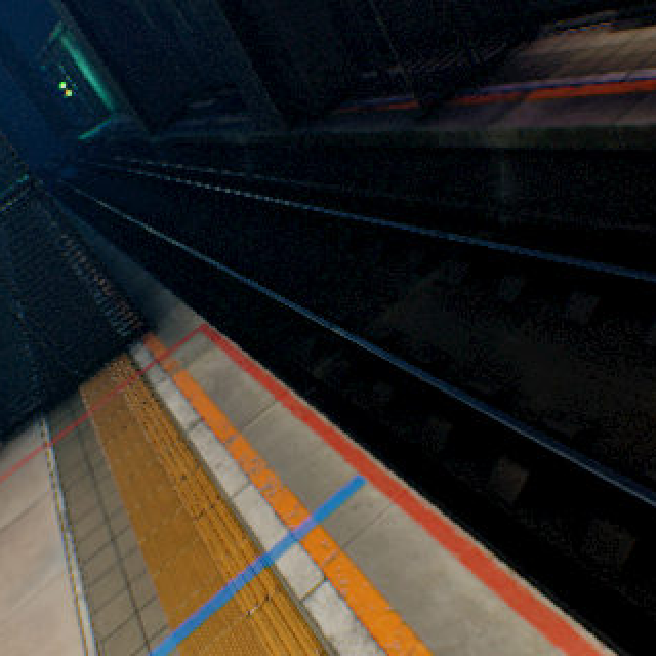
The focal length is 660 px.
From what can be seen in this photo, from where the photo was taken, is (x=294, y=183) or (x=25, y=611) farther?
(x=294, y=183)

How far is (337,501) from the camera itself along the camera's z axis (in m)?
4.81

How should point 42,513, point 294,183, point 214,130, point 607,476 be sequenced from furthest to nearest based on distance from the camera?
point 214,130, point 294,183, point 42,513, point 607,476

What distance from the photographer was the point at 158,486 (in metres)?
6.04

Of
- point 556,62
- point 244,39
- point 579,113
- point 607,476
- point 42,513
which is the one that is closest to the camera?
point 607,476

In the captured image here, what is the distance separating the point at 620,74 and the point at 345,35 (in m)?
8.87

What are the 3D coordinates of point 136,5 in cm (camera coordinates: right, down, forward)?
(-782, -1302, 2592)

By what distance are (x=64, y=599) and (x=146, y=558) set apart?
0.82 meters

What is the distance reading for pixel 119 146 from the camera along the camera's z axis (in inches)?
1332

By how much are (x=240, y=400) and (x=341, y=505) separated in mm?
2133

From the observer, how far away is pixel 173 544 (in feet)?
17.3

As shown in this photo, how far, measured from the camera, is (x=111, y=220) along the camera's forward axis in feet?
74.3

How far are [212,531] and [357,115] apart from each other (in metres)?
9.61

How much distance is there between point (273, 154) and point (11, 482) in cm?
1076

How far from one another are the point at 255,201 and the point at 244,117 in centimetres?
448

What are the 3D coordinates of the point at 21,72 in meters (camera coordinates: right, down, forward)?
(-27.28, -22.55, 55.96)

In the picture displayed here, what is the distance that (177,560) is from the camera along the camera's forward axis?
5098mm

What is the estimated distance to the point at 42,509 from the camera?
6.72 m

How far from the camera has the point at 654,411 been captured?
5.71 m

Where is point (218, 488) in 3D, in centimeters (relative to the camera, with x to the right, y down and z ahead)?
(-97, 139, 559)

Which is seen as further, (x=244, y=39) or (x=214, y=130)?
(x=214, y=130)

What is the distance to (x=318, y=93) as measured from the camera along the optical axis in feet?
45.5
